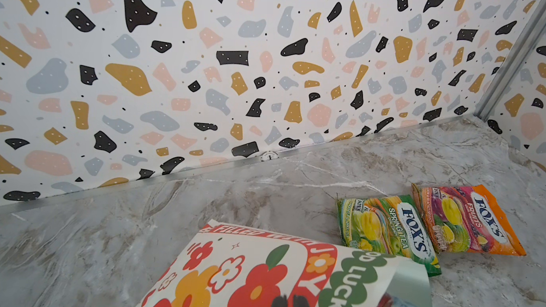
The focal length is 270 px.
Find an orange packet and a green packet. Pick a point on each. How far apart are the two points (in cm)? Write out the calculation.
Orange packet: at (465, 221), depth: about 44.6 cm
Green packet: at (381, 225), depth: about 43.5 cm
Gap across the image: about 14.6 cm
Depth gap = 44.6 - 43.5 = 1.1 cm
Distance = sqrt(gap across the image^2 + depth gap^2) = sqrt(14.6^2 + 1.1^2) = 14.6 cm
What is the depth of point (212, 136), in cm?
52.5
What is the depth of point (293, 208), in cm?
48.5
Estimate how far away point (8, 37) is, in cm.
32.6
